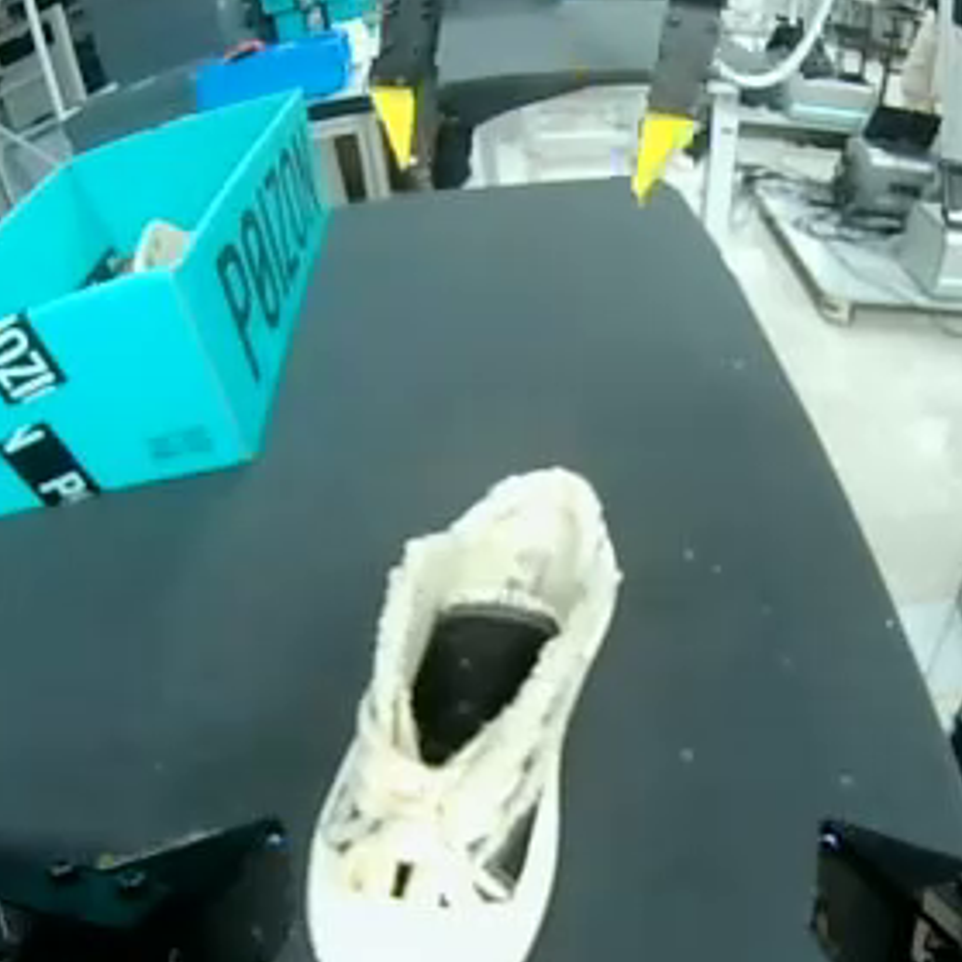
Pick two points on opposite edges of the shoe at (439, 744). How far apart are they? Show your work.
Physical span ≈ 7.5 cm
Endpoints: (356, 726), (558, 771)
Span in the image = √((558 - 356)² + (771 - 726)²) = 207 px
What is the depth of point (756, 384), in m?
0.49
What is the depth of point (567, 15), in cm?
150.9
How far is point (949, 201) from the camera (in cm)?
154.9
